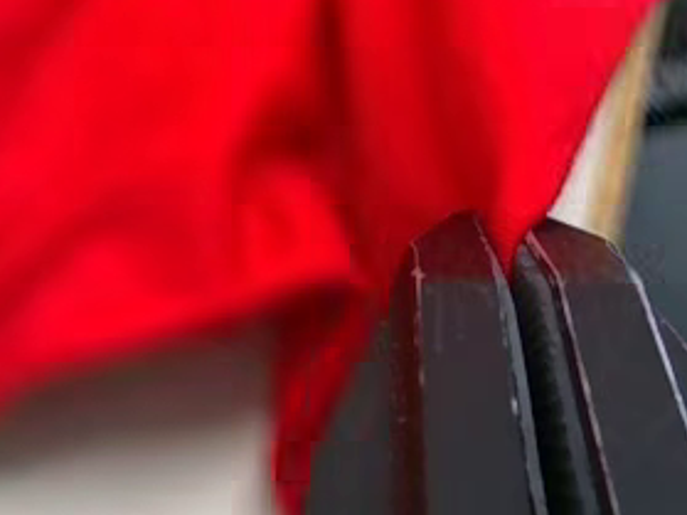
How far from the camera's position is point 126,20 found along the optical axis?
0.393 feet

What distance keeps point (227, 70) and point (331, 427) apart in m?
0.059

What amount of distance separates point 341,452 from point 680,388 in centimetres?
2.4

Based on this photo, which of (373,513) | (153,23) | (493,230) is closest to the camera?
(373,513)

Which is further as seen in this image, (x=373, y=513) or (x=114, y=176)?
(x=114, y=176)

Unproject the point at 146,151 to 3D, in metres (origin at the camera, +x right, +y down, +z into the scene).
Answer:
(-0.022, -0.012, 0.110)

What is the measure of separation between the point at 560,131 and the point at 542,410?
1.39 inches

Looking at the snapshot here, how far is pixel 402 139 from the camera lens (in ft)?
0.331

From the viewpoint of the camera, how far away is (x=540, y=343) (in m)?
0.071

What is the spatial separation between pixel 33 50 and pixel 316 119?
3.8 cm

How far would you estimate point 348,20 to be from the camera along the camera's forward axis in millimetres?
112

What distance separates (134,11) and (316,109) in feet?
0.091

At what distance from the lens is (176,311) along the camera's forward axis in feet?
0.341

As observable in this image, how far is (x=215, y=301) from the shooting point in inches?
4.08

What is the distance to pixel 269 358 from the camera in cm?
11.0

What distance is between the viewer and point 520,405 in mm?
64

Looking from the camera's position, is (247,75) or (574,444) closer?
(574,444)

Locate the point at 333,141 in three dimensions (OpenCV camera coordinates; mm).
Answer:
(-1, -13, 111)

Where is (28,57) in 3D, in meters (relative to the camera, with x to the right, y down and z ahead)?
(-0.039, -0.025, 0.120)

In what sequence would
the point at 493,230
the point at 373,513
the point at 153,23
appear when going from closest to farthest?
1. the point at 373,513
2. the point at 493,230
3. the point at 153,23

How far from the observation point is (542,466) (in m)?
0.065
